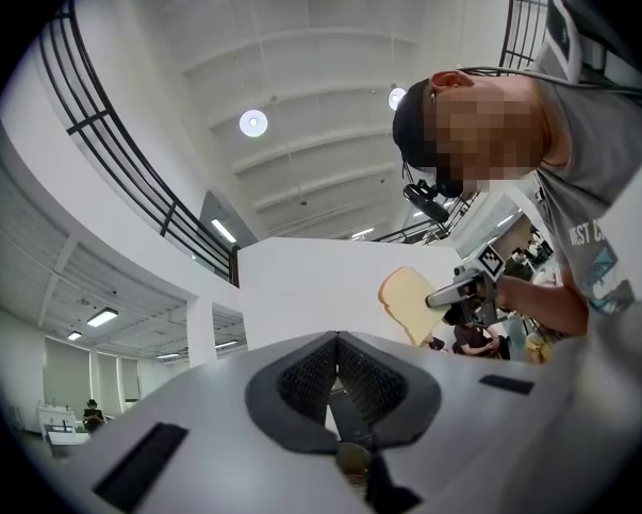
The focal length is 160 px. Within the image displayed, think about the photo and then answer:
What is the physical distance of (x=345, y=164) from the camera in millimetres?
5188

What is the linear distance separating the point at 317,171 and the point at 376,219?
430.4 cm

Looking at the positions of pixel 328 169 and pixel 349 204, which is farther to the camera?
pixel 349 204

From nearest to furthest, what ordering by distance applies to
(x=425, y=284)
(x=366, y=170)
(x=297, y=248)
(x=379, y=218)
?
(x=425, y=284) < (x=297, y=248) < (x=366, y=170) < (x=379, y=218)

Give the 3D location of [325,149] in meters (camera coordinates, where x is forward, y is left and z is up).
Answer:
(4.566, -0.103, 3.435)

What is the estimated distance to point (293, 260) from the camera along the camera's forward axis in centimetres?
289.3

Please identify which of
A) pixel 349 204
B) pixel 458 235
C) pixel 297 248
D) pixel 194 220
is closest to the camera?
pixel 194 220

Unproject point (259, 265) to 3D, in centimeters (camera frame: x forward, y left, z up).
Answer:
(294.0, 116.1, -16.2)

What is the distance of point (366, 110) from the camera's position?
12.306ft

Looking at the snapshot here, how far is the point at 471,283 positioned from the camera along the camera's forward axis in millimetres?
234

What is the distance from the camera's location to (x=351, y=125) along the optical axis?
4109 millimetres

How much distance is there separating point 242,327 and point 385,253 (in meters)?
3.713

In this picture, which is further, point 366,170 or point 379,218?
point 379,218

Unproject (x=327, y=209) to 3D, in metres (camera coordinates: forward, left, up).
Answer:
(6.481, -0.254, 1.984)

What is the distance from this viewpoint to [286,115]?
3.436 metres

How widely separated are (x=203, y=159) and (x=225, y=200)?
105.0cm

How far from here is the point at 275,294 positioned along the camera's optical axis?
2621mm

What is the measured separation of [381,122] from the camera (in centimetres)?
419.1

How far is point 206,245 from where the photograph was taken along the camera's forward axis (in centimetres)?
257.8

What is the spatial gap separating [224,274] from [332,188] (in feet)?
15.490

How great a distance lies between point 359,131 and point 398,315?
5.819 m

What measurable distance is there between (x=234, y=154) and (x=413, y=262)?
17.241 ft

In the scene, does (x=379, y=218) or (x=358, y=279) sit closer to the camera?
(x=358, y=279)
